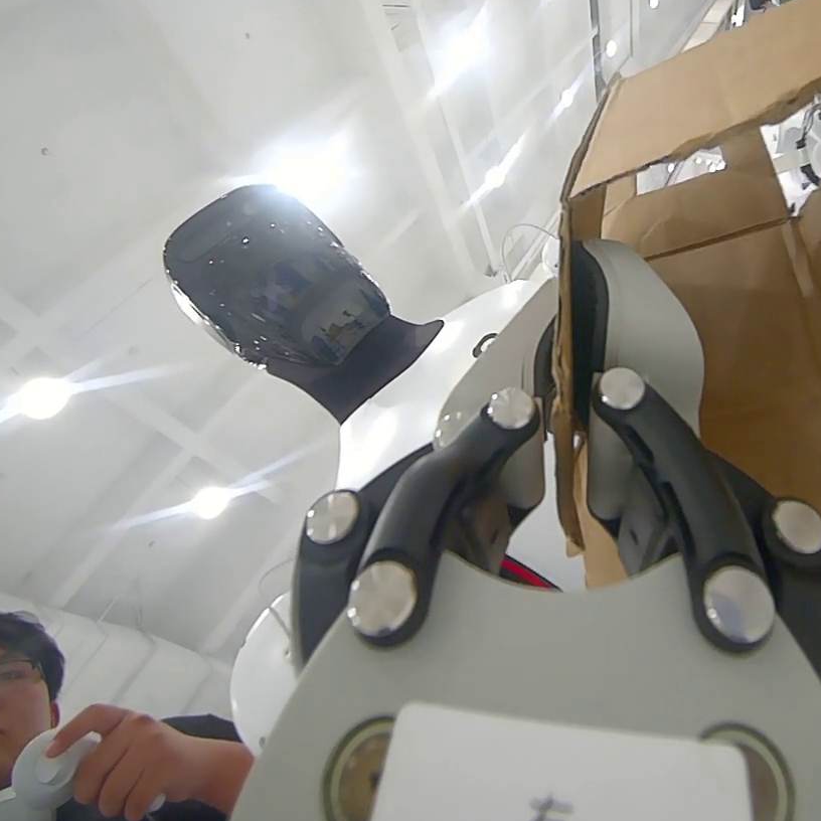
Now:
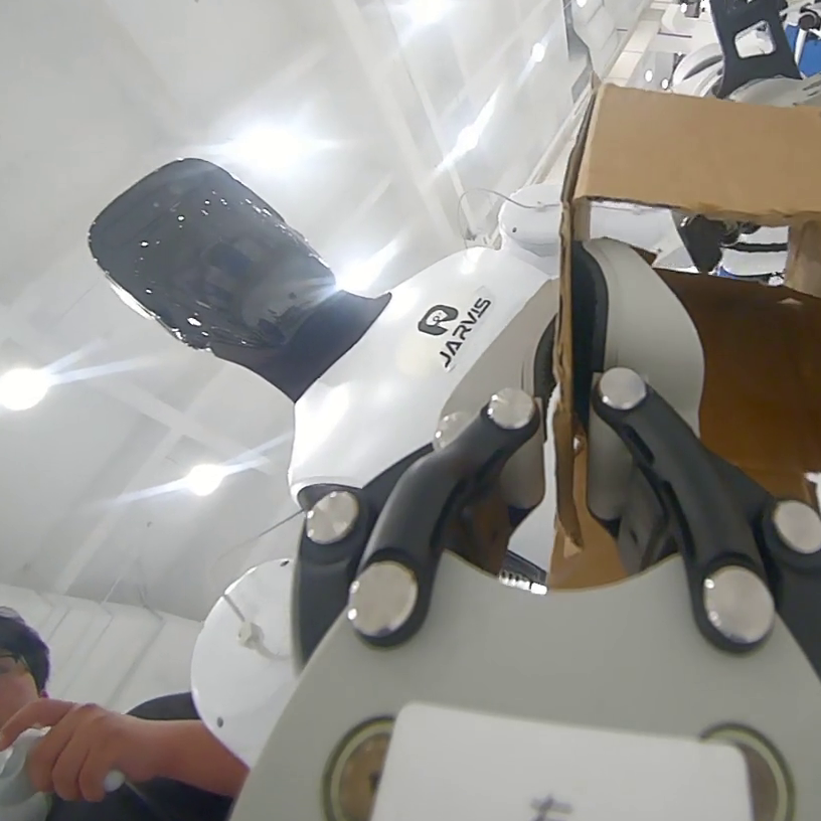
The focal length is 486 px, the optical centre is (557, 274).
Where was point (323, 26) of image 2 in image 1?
[364, 66]
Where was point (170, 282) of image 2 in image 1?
[234, 297]
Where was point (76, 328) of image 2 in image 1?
[103, 341]
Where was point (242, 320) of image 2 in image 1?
[300, 338]
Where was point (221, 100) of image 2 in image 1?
[263, 130]
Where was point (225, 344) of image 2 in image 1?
[281, 361]
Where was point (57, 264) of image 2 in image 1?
[92, 277]
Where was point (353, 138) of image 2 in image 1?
[384, 172]
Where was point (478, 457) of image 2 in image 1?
on the gripper
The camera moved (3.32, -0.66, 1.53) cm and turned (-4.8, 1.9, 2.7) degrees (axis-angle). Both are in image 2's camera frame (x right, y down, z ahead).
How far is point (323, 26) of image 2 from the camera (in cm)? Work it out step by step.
Same point in image 1: (364, 66)
Lens distortion: too large to triangulate
Estimated depth ≈ 341.0 cm
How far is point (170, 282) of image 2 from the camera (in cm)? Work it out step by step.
Same point in image 1: (234, 297)
Lens distortion: too large to triangulate
Estimated depth ≈ 42.8 cm
